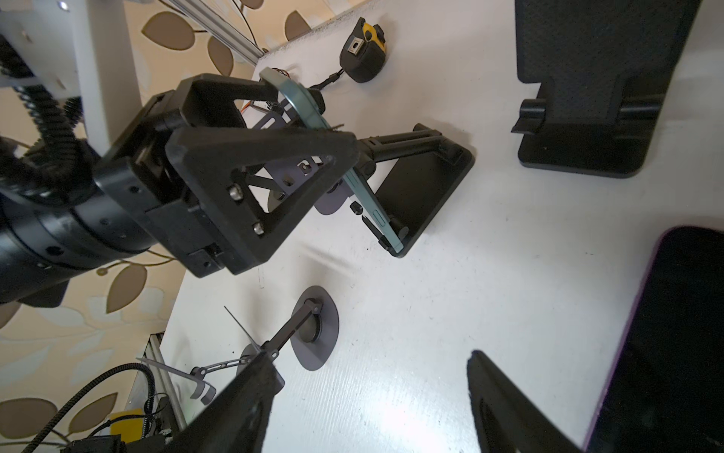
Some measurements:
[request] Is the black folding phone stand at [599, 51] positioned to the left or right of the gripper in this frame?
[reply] right
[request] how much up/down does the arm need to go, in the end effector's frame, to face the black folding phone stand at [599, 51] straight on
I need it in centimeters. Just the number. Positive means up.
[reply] 10.1
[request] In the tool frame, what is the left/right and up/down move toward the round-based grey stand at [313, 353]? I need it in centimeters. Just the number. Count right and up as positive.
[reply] (-6.4, -17.1)
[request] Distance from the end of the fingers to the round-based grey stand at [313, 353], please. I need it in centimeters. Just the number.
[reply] 22.7
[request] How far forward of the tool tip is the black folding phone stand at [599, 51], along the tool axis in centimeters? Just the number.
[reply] 8.8
